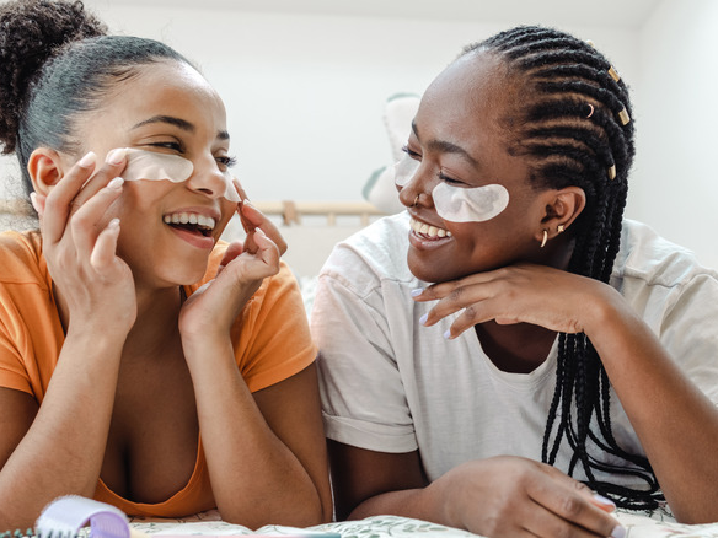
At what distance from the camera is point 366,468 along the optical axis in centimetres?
119

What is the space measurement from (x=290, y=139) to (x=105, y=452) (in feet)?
6.53

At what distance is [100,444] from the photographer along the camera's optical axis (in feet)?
3.42

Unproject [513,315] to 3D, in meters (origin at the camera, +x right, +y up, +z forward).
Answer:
(0.20, -0.06, 1.11)

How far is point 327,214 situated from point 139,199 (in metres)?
1.85

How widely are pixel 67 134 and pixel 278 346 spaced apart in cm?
41

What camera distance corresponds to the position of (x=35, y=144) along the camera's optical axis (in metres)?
1.19

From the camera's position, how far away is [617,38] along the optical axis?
3.29 m

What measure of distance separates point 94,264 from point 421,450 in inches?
22.0

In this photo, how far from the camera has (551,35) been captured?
1.20m

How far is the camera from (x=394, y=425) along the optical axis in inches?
48.2

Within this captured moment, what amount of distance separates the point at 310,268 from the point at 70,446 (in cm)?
188

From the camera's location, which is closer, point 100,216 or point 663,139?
point 100,216

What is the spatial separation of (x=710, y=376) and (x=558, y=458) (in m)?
0.26

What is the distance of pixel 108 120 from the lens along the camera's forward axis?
1109mm

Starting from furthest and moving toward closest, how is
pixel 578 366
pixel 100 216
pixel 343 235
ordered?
pixel 343 235 → pixel 578 366 → pixel 100 216

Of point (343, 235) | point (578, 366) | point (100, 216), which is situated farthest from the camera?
point (343, 235)

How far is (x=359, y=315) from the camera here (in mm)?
1272

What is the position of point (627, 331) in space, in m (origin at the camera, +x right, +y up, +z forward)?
(0.33, -0.08, 1.05)

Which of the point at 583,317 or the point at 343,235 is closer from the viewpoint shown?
the point at 583,317

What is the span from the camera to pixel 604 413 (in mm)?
1242

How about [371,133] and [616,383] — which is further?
[371,133]

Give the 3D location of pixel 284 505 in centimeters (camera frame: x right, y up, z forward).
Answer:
(-10, -31, 109)
